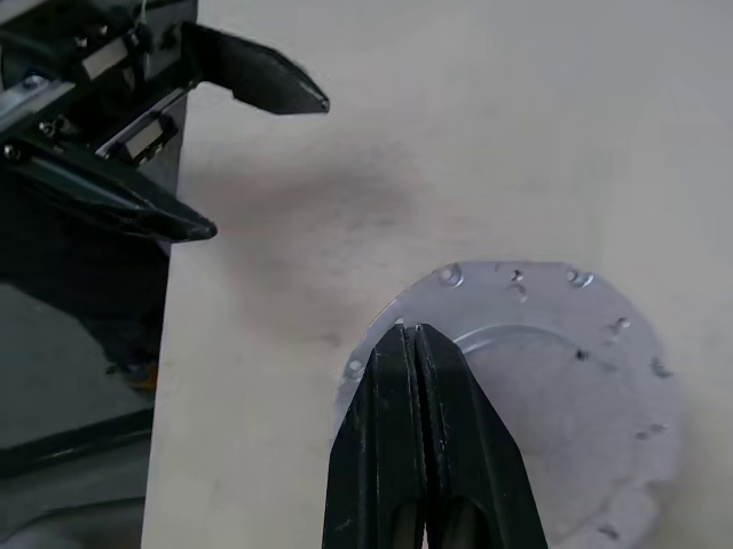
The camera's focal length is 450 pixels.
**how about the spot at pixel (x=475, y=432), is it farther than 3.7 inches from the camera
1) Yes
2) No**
2)

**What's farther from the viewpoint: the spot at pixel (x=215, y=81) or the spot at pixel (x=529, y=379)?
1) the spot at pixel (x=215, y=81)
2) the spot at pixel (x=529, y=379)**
1)

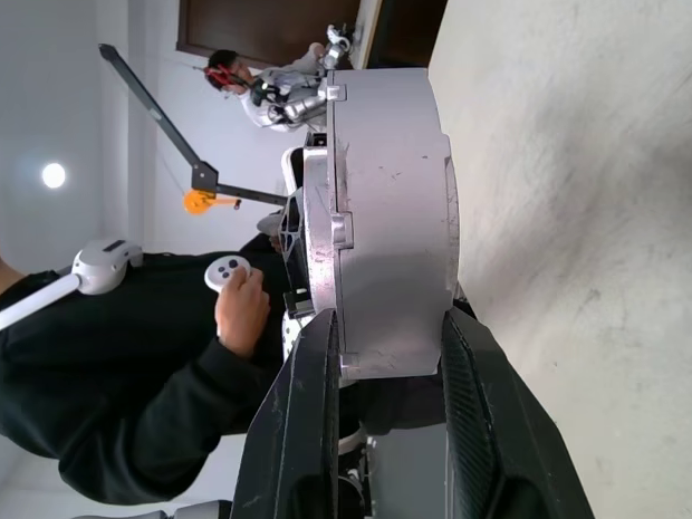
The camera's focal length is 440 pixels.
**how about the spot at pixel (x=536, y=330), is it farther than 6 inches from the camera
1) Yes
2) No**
1)

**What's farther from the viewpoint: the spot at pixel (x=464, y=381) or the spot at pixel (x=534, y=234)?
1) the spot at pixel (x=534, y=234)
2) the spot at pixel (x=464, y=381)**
1)

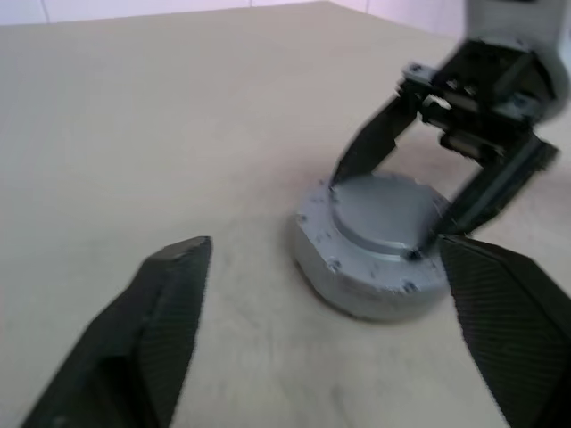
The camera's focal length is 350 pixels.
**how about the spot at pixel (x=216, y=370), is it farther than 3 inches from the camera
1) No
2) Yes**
2)

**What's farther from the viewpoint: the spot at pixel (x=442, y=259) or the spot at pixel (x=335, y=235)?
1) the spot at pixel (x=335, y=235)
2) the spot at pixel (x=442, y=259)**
1)

